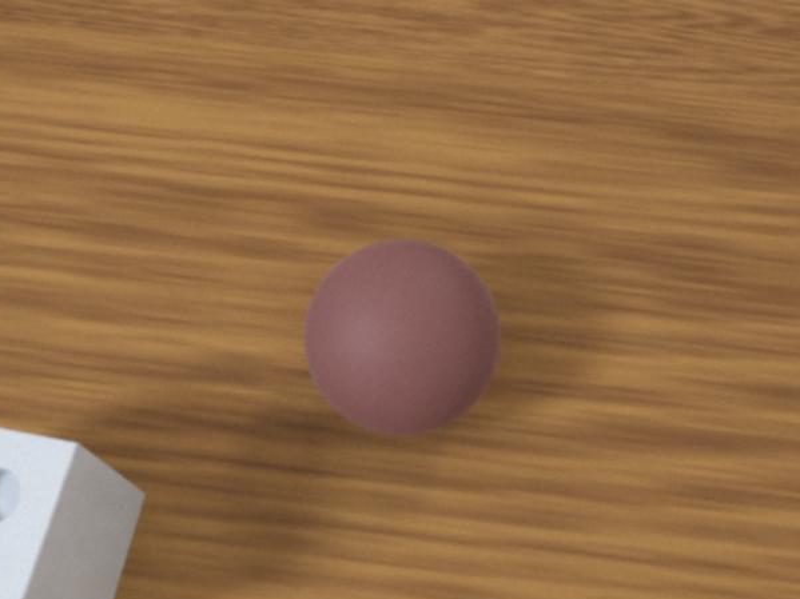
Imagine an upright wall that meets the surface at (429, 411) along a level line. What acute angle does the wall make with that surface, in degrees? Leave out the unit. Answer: 21
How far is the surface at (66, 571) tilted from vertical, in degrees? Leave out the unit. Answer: 0
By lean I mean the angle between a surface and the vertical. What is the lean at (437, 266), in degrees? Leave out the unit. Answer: 61
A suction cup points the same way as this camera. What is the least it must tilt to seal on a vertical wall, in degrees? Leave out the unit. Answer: 65
